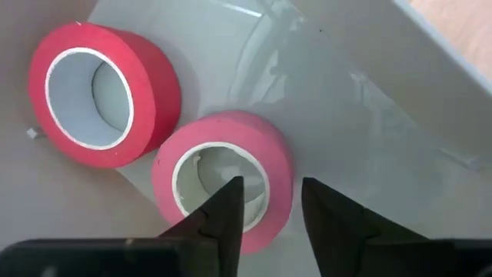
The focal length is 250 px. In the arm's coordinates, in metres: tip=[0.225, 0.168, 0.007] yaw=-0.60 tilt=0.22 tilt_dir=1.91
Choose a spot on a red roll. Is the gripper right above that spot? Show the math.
Red roll: pixel (82, 45)
Spot straight below the gripper: (271, 184)
Gap right in the picture ≈ -0.075 m
Gap up in the picture ≈ 0.058 m
Picture right, in the arm's axes = (cos(yaw), sin(yaw)) = (cos(-0.60), sin(-0.60)) = (0.825, -0.565)
Picture up, in the arm's axes = (-sin(yaw), cos(yaw)) = (0.565, 0.825)
Move = gap right × picture right + gap up × picture up = -0.075 × (0.825, -0.565) + 0.058 × (0.565, 0.825) = (-0.029, 0.090) m
Goal = tip + move = (0.225, 0.168) + (-0.029, 0.090) = (0.196, 0.258) m
Distance to move = √((-0.029)² + 0.090²) = 0.095 m
Lined up (within 0.02 m)? 0.095 ≥ 0.02, so no
